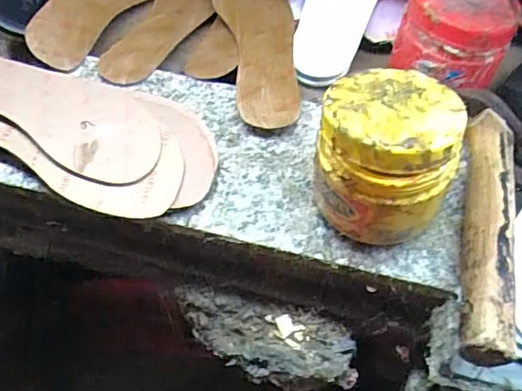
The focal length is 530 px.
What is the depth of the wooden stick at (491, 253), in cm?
38.5
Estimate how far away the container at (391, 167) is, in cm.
38.1
